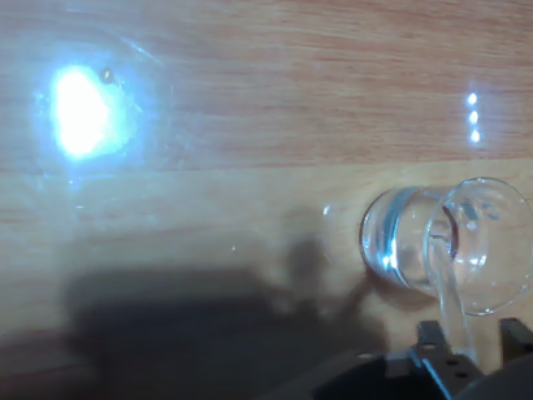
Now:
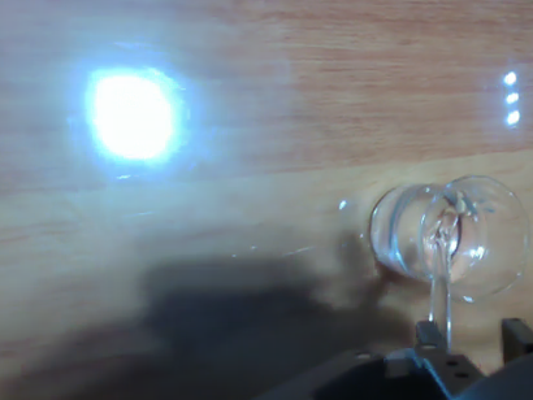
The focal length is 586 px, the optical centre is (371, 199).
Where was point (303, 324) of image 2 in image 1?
[285, 333]
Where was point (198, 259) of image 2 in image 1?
[173, 258]
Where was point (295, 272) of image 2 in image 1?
[279, 276]
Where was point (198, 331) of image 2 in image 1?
[169, 338]
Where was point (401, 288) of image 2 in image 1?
[390, 298]
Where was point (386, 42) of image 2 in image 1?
[387, 34]
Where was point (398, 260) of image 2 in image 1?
[392, 266]
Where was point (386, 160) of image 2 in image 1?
[381, 160]
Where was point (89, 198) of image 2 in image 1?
[52, 184]
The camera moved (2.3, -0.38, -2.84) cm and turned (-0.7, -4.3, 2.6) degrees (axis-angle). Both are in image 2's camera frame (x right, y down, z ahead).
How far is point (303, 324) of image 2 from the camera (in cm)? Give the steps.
Match in image 1: (285, 333)
Lens distortion: small
Corrected for the turn = (285, 333) rotated by (0.7, 4.3, -2.6) degrees = (336, 327)
Disparity in x = 336 - 303 = 33 px
Pixels from centre = 336 - 371 = -35 px
Depth = (focal length · move right - pixels from centre · move ahead) / disparity = (586 · 2.3 - (-35) · (-2.84)) / 33 = (1347.8 - 99.4) / 33 = 1248.4 / 33 = 37.8 cm
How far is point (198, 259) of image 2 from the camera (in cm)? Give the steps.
Match in image 1: (173, 258)
Lens distortion: small
Corrected for the turn = (173, 258) rotated by (0.7, 4.3, -2.6) degrees = (224, 257)
Disparity in x = 224 - 198 = 26 px
Pixels from centre = 224 - 371 = -147 px
Depth = (focal length · move right - pixels from centre · move ahead) / disparity = (586 · 2.3 - (-147) · (-2.84)) / 26 = (1347.8 - 417.48) / 26 = 930.32 / 26 = 35.8 cm
